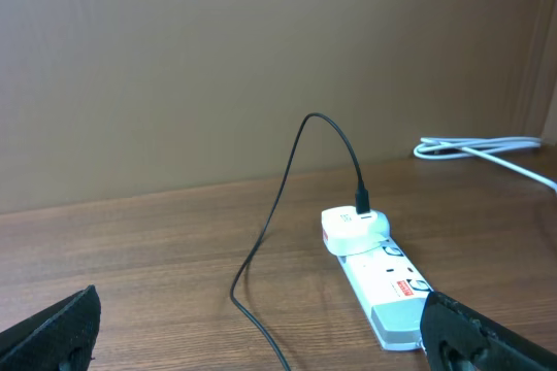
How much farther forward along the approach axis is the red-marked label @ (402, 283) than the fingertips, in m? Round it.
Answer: 0.17
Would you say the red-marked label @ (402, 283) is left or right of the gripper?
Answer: right
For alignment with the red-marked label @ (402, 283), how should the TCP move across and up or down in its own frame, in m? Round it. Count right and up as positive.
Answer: 0.13, -0.14
